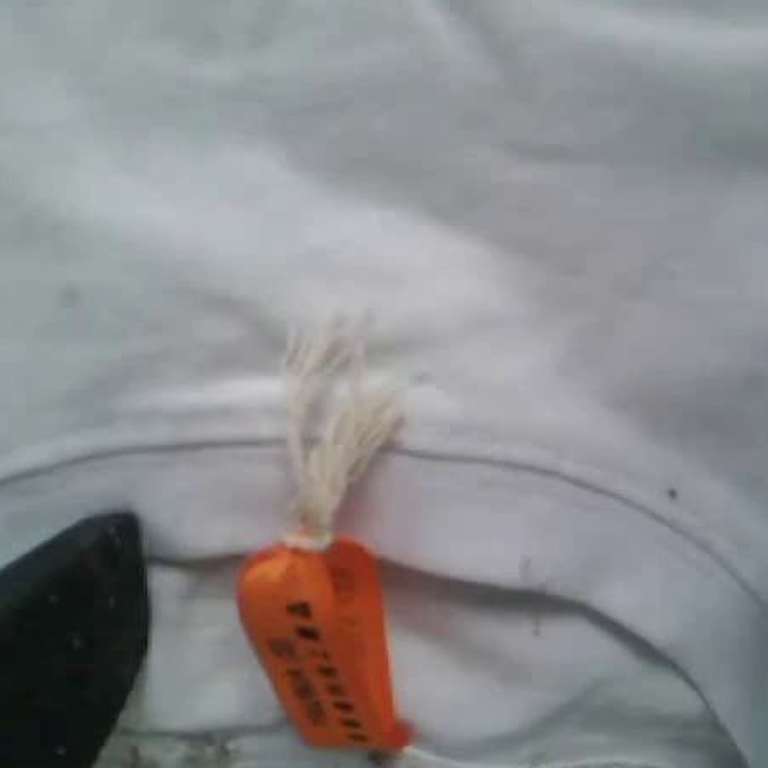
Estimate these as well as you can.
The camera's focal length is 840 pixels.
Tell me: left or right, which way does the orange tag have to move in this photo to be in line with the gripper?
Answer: right
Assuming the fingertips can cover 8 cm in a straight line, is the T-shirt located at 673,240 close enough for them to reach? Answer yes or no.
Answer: yes
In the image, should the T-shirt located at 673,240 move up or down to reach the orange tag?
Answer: down
